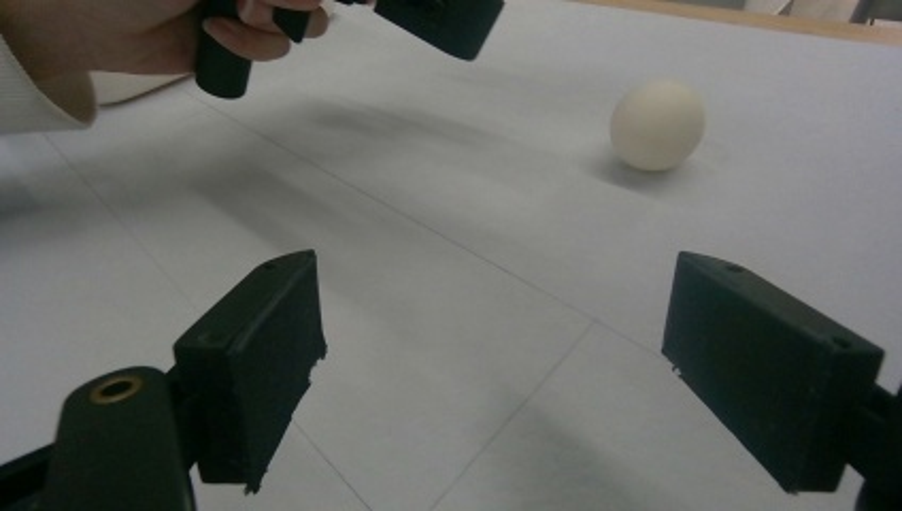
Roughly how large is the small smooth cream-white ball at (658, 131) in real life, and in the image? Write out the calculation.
Real span ≈ 3.7 cm
Edge pixels: (658, 81), (658, 169)
Span in the image = 169 − 81 = 88 px
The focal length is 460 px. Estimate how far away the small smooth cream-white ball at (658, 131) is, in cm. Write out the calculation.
Depth = focal length × real span ÷ span in the image = 460 × 3.7 ÷ 88 = 19.3 cm
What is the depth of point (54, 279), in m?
0.207
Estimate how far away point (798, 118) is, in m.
0.240
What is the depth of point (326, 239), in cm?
20.7
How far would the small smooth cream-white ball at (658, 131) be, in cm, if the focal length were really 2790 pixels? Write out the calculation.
Depth = focal length × real span ÷ span in the image = 2790 × 3.7 ÷ 88 = 117.3 cm
